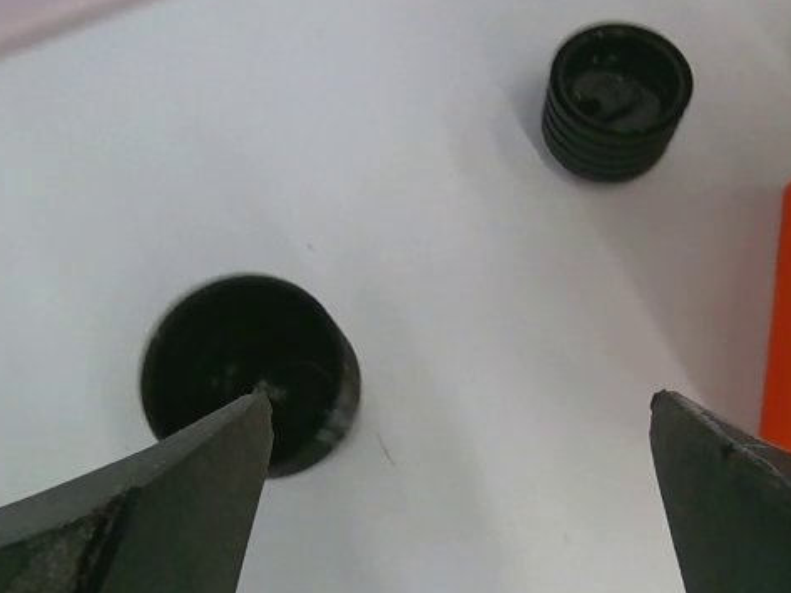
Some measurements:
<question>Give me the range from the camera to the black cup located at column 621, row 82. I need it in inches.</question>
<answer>16.9 inches.</answer>
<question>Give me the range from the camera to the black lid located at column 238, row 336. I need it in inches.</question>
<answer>13.8 inches.</answer>
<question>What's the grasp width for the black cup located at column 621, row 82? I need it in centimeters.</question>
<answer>Around 8.5 centimeters, I'd say.</answer>
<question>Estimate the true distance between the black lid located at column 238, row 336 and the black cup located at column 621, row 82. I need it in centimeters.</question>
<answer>Straight line: 29.1 centimeters.</answer>
